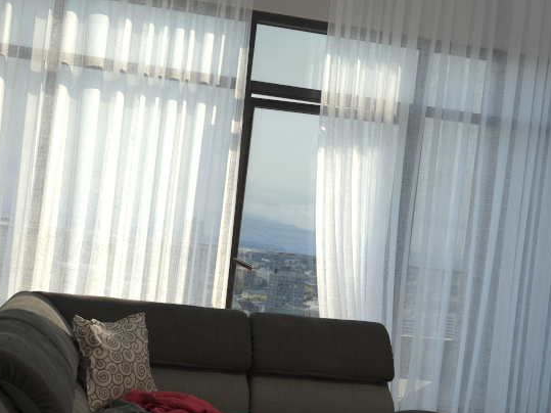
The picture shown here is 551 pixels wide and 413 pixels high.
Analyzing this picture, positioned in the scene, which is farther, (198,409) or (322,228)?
(322,228)

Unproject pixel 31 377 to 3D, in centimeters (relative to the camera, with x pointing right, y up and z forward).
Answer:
(-64, -45, 238)

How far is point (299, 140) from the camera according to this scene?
19.8ft

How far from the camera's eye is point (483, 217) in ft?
19.5

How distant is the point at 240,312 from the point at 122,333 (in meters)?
0.62

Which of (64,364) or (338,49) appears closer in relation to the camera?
(64,364)

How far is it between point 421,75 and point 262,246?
5.00 ft

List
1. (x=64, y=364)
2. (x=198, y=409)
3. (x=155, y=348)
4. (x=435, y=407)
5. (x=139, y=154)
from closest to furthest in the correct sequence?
(x=64, y=364) → (x=198, y=409) → (x=155, y=348) → (x=139, y=154) → (x=435, y=407)

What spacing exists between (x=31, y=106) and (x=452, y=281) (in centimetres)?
284

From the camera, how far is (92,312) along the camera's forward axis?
12.6 feet

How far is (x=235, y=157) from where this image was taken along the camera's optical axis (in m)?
5.52

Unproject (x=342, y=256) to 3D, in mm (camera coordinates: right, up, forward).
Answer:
(413, -303, 5523)

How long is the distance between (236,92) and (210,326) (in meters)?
2.02

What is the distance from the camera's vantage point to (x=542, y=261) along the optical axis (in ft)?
19.4

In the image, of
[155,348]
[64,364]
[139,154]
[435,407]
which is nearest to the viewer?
[64,364]

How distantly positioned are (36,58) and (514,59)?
2989mm

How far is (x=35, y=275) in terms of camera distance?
5.34 meters

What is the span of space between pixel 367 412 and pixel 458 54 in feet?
9.06

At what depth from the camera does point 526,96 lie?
19.2 feet

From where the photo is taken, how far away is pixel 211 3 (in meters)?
5.62

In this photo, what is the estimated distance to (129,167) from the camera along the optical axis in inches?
212

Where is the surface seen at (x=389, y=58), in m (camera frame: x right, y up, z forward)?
(0.72, 0.93, 5.72)

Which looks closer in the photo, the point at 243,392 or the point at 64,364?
the point at 64,364
